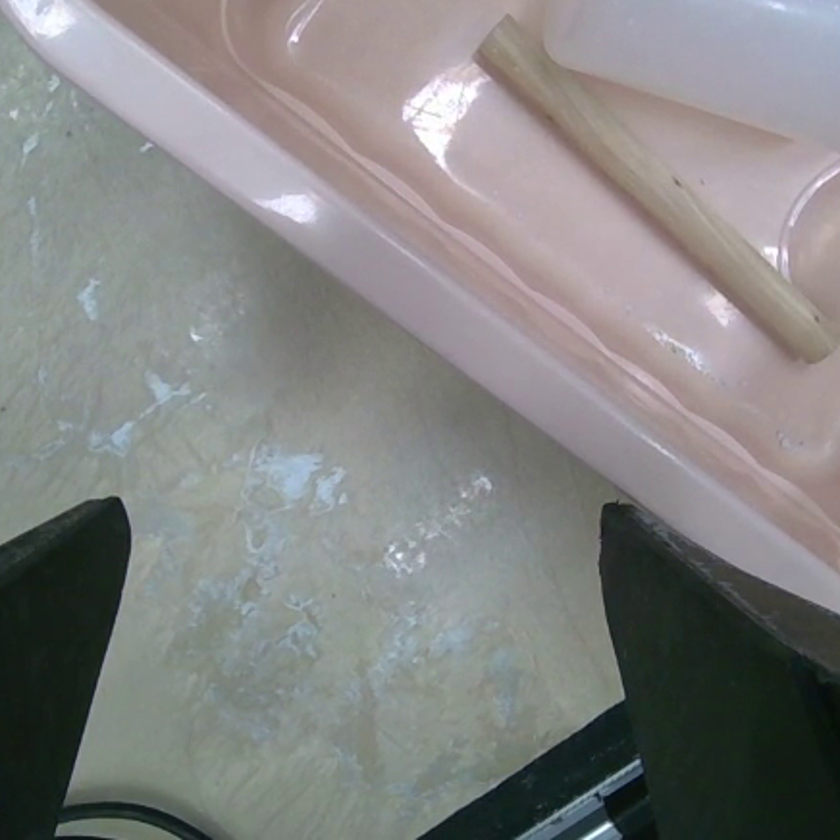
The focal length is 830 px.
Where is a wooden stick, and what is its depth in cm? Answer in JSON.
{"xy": [513, 58], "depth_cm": 25.3}
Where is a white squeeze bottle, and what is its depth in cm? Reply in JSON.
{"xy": [796, 22], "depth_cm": 21.1}
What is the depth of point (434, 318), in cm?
13.3
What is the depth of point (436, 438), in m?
0.290
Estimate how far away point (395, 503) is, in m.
0.296
